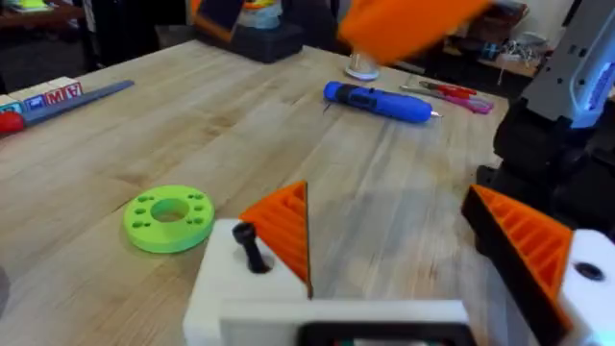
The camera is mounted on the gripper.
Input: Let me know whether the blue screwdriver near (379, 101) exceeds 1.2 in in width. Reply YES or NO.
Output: YES.
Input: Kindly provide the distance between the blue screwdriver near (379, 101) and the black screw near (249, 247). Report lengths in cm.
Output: Roughly 55 cm.
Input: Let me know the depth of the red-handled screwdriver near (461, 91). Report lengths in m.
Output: Roughly 0.80 m.
